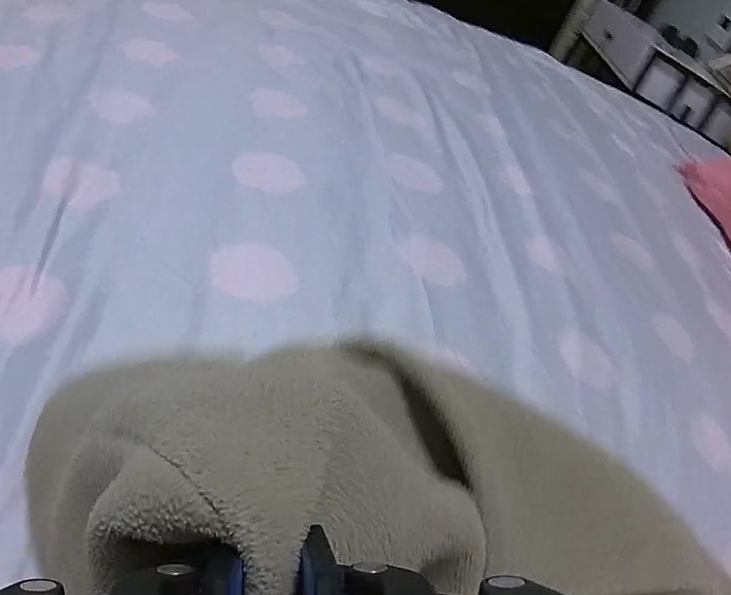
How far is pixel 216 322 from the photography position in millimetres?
428

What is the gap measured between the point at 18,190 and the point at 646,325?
2.108ft

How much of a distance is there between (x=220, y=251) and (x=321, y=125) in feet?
0.860

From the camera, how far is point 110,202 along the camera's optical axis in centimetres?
47.2

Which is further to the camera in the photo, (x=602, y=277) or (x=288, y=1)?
(x=288, y=1)

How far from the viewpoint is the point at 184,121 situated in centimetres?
59.1

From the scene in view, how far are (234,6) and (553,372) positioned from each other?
692 mm

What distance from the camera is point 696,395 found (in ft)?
2.035

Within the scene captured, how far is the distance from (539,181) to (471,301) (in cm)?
31.7

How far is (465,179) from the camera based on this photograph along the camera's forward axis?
0.718 meters

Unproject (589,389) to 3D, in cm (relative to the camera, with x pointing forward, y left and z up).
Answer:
(54.6, -20.6, -7.7)

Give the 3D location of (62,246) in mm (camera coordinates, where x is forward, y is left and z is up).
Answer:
(422, 218, 43)

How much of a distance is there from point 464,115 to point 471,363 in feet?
1.534

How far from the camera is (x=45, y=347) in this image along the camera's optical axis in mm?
359

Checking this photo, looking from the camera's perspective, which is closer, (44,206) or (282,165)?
(44,206)

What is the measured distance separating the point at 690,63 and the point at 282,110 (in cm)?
139.8

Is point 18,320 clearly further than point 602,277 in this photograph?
No

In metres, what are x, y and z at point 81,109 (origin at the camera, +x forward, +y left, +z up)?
(0.551, 0.267, 0.191)

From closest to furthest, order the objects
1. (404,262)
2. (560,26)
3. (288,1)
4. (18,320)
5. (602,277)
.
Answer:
(18,320) < (404,262) < (602,277) < (288,1) < (560,26)

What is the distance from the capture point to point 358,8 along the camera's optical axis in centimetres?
104.0

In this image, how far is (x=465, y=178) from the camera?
722 mm

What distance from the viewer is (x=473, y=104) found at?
898 mm

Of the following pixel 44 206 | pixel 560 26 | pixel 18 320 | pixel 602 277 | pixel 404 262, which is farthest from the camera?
pixel 560 26
